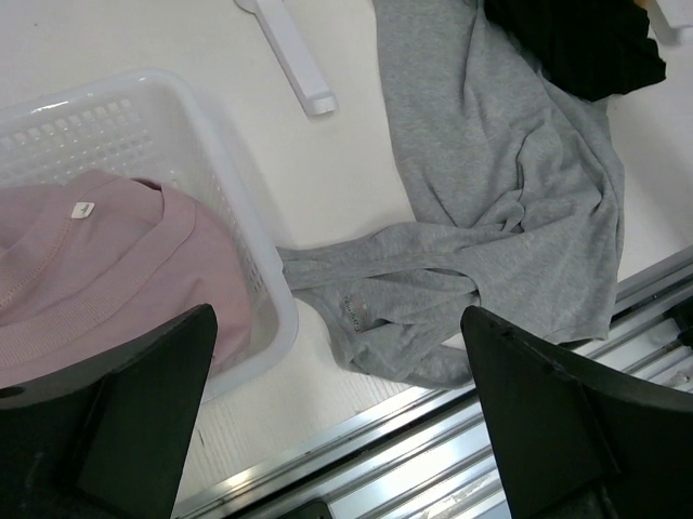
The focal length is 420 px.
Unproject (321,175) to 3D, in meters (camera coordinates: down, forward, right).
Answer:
(-0.093, 0.448, -0.029)

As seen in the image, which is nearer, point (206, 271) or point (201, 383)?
point (201, 383)

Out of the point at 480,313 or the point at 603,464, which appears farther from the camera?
the point at 480,313

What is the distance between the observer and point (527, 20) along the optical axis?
18.64 inches

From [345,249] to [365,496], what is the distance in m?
0.230

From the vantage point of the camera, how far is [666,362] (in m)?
0.438

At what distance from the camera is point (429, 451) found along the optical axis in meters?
0.389

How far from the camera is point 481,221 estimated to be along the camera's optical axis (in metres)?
0.435

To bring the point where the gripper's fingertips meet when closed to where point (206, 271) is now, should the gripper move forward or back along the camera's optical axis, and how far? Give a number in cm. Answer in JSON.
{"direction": "forward", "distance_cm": 14.9}

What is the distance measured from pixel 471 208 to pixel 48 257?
379 mm

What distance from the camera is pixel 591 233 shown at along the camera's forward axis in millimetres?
463

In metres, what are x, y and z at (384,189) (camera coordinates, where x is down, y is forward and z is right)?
(-0.079, 0.452, 0.039)

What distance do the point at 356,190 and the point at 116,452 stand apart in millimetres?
385

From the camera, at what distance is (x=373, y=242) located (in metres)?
0.424

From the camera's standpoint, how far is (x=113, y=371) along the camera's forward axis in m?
0.087

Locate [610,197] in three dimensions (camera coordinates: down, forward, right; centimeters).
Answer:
(-7.2, 45.2, 28.3)

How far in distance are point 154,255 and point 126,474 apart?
0.225 m

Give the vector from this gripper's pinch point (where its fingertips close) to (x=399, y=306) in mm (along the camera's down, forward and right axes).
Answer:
(22, 255, 50)

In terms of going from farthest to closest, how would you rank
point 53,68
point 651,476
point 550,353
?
point 53,68, point 550,353, point 651,476

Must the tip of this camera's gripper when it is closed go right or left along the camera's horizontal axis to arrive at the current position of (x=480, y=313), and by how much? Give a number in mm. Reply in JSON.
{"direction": "right", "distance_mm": 45}

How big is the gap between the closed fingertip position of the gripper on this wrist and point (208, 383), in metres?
0.178

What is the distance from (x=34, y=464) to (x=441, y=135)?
1.558 feet

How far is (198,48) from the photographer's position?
0.471 meters

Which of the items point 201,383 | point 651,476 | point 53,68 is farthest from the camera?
point 53,68

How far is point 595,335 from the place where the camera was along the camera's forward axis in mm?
433

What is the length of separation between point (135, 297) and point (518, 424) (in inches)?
9.66

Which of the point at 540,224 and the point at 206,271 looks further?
the point at 540,224
